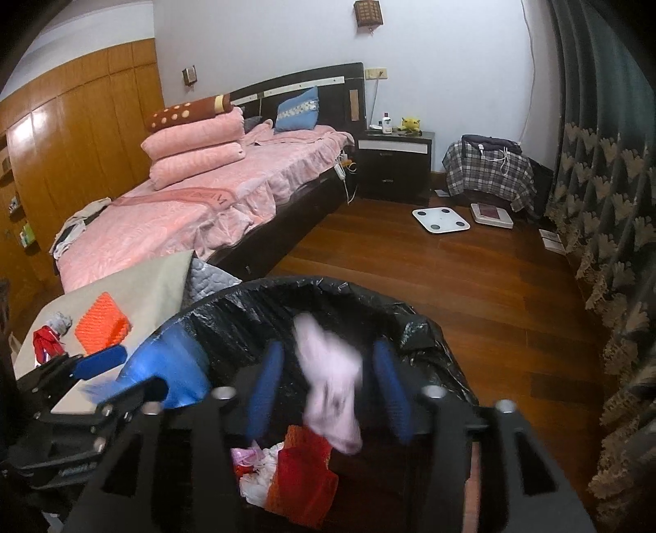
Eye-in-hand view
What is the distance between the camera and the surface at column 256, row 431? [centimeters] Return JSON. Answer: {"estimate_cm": 6.7}
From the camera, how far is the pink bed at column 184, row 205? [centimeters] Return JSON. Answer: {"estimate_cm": 82.6}
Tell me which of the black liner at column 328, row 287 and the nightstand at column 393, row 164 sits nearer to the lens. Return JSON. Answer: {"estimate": "black liner"}
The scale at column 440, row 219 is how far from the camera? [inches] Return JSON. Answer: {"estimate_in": 53.8}
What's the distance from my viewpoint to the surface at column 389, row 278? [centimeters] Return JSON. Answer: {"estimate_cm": 105.6}
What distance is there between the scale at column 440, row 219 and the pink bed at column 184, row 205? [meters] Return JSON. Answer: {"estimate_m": 1.338}
